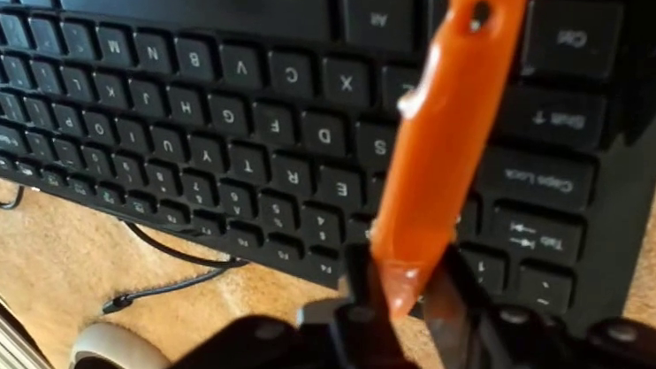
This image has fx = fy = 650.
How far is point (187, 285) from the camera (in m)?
0.376
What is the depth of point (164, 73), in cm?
23.0
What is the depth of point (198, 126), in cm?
23.7
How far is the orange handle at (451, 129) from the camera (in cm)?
12.9
